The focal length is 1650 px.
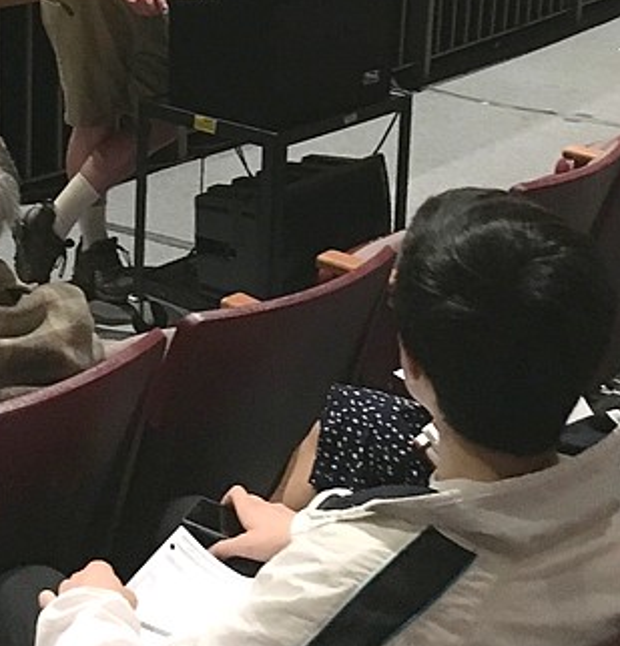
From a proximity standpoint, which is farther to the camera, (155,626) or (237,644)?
(155,626)

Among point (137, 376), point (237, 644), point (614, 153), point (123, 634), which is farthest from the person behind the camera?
point (614, 153)

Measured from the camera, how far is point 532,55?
19.2 feet

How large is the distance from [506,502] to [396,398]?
85cm

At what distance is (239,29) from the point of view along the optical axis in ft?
9.29

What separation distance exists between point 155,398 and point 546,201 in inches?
32.1

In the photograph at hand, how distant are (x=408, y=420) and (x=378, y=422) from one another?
0.12 ft

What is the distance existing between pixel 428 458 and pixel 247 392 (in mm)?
226

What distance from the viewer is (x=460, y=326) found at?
114 cm

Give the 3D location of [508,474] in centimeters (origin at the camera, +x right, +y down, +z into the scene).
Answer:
(13, 10, 114)

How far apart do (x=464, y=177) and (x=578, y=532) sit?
3172mm

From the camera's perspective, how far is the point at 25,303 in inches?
65.6

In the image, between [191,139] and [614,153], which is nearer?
[614,153]

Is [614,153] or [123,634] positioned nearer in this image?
[123,634]

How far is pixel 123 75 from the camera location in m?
3.22

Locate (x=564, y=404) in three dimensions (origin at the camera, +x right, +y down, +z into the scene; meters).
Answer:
(0.17, 0.05, 1.13)

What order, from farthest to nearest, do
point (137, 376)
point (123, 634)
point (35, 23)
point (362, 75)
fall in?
point (35, 23), point (362, 75), point (137, 376), point (123, 634)

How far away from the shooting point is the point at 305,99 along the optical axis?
291cm

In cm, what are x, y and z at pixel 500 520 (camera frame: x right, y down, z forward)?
(12, 12, 107)

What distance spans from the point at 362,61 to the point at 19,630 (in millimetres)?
1823

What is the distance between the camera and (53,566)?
1556 millimetres

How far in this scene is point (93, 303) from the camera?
3.17 metres

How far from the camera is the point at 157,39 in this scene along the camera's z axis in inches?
124
